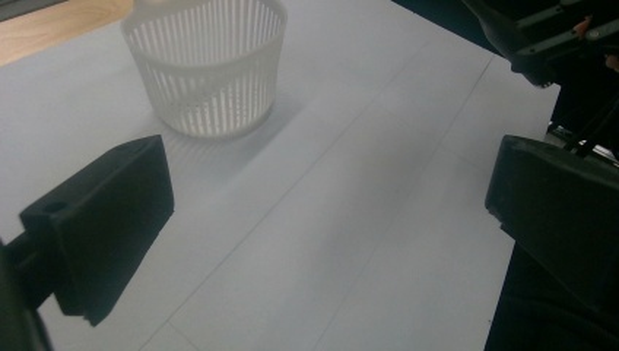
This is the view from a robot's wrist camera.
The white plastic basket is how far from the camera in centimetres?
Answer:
22.9
